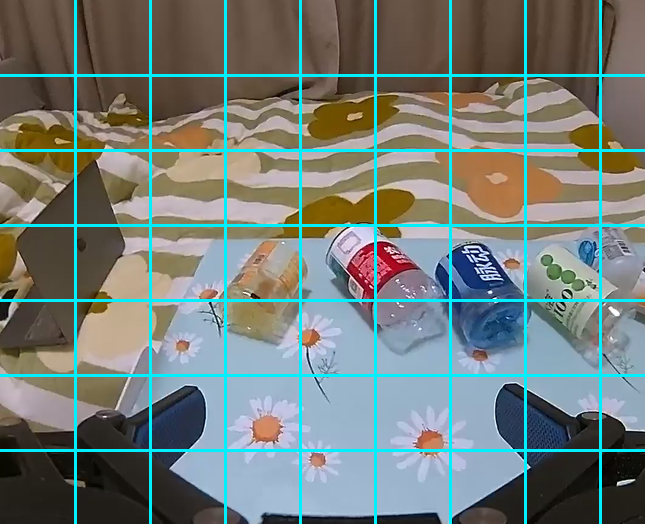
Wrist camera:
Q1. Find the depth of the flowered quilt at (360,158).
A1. 104.7 centimeters

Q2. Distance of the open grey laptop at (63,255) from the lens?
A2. 67.3 centimeters

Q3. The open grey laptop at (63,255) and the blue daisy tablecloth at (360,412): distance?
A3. 58.3 centimeters

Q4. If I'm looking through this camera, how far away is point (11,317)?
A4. 74.8 centimeters

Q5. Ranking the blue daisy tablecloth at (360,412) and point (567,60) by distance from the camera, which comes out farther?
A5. point (567,60)

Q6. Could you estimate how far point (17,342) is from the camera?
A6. 69.0 centimeters

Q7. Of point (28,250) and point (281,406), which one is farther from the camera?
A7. point (28,250)

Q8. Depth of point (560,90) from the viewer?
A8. 121.8 centimeters

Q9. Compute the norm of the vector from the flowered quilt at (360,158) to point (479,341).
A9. 74.3 centimeters

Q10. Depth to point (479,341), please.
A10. 37.6 centimeters

